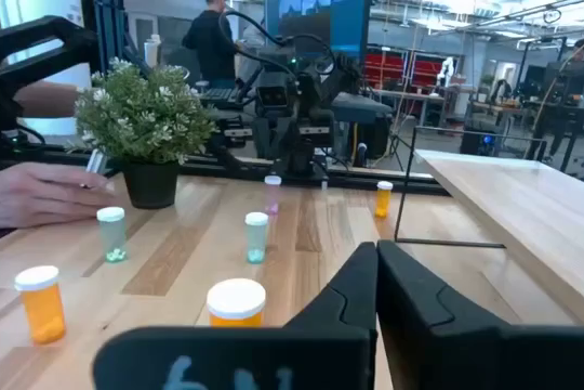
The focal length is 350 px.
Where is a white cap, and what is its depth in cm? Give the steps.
Location: (236, 298)
Edges: (207, 299), (264, 299)
Apparent size = 264 - 207 = 57 px
Physical size ≈ 4.3 cm
Distance from the camera = focal length * physical size / apparent size = 350 * 4.3 / 57 = 26.4 cm
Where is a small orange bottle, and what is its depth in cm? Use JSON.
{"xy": [37, 280], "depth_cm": 27.3}
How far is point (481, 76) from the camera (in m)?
4.196
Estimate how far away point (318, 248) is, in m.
0.504
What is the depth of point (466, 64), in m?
4.178
